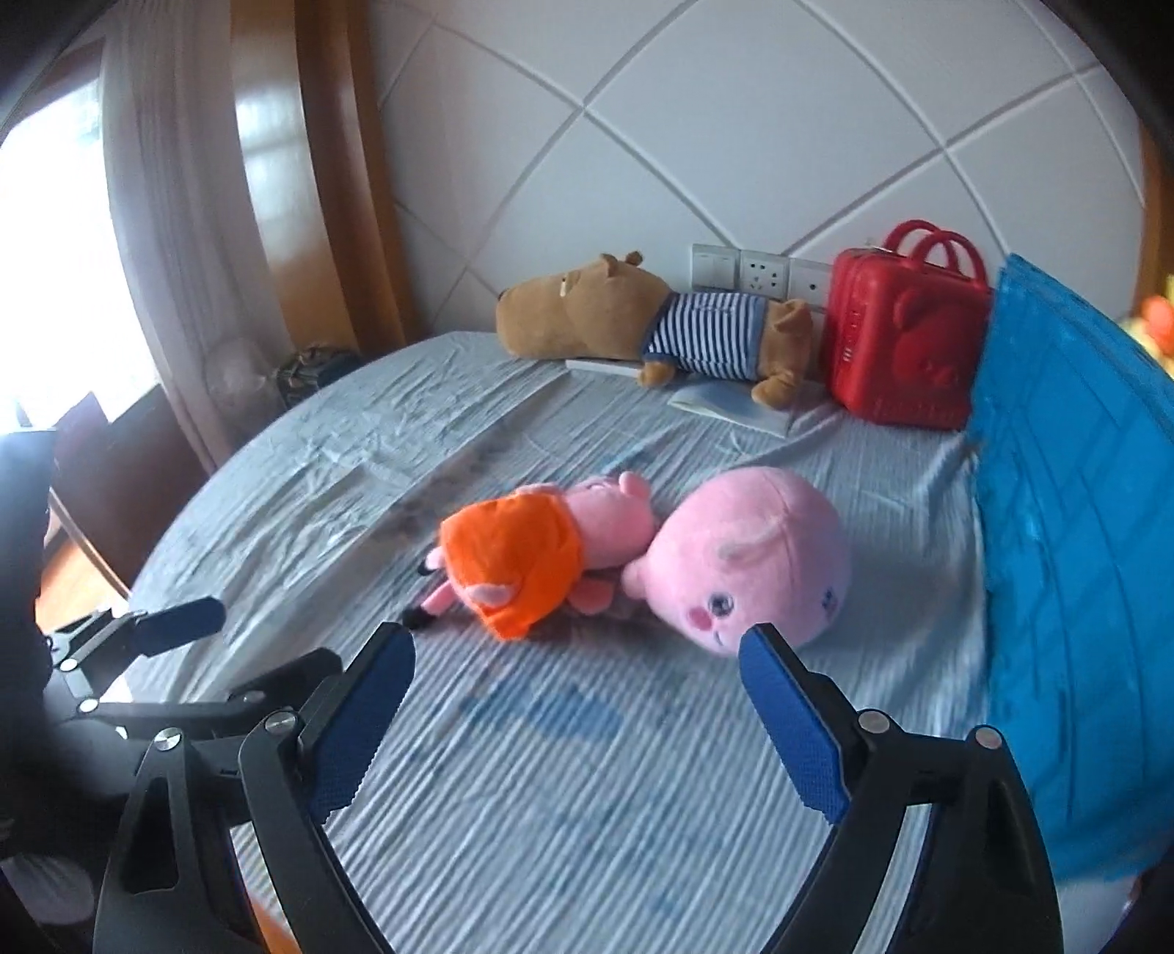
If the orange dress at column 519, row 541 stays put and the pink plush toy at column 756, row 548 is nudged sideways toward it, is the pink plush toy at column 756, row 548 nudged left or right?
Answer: Left.
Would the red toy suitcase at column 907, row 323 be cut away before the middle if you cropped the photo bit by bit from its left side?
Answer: No.
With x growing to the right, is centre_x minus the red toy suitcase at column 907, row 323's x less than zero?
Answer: Yes.
